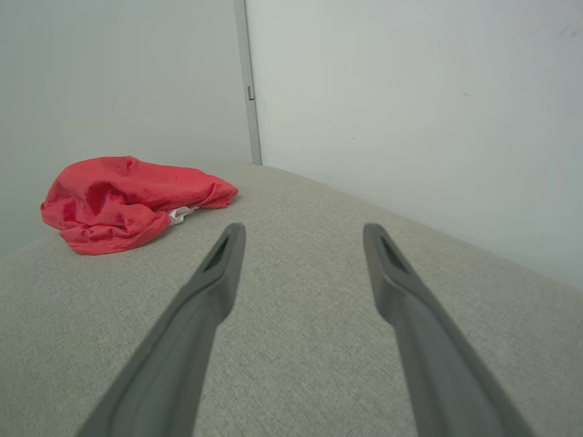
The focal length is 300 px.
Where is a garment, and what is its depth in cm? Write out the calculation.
Pixel: (116, 195)
Opposite edges: (42, 217), (225, 181)
Size in the image = √((225 − 42)² + (217 − 181)²) = 187 px
True size ≈ 26.3 cm
Distance from the camera = focal length × true size / size in the image = 300 × 26.3 / 187 = 42.2 cm
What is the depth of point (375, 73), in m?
0.562
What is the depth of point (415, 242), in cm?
38.7
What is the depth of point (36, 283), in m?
0.335
